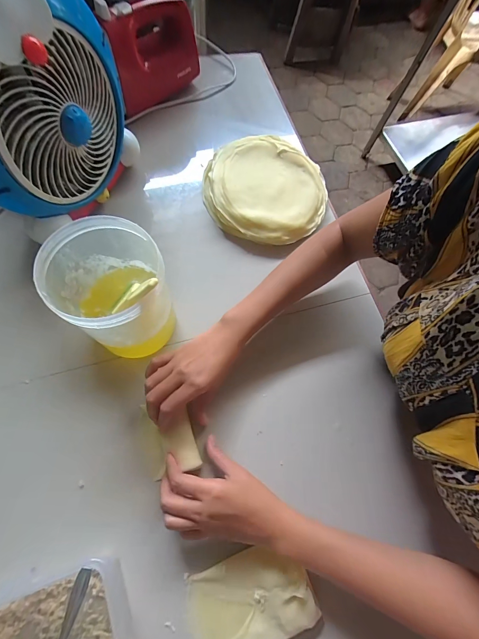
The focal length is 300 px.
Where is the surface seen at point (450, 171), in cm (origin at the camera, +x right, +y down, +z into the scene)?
(16.9, -11.9, 23.3)

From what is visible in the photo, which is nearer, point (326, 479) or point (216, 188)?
point (326, 479)

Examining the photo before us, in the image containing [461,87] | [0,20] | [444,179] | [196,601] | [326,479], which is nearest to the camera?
[444,179]

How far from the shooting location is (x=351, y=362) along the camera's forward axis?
433 millimetres

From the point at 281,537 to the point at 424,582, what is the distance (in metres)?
0.132

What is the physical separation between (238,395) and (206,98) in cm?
58.8

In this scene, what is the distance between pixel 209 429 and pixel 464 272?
319 millimetres

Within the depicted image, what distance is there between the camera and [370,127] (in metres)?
1.737

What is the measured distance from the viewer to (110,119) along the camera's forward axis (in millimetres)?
428

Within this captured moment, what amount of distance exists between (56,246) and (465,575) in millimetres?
496

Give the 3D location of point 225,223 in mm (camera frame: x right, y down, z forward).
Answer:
(-21, -153, 479)

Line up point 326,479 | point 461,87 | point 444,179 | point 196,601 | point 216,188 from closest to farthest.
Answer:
1. point 444,179
2. point 196,601
3. point 326,479
4. point 216,188
5. point 461,87

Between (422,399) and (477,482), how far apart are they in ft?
0.258

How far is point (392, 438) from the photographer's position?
1.327ft

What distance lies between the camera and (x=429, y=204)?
256 millimetres

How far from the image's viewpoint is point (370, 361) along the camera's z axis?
1.417ft

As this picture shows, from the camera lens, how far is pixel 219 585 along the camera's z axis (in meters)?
0.334

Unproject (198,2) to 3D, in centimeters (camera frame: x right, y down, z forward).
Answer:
(-9.7, -76.7, 72.0)

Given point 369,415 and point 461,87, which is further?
point 461,87

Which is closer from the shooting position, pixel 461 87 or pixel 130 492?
pixel 130 492

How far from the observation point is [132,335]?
337mm

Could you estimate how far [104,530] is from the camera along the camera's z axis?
1.110ft

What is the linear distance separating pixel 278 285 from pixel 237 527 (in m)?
0.269
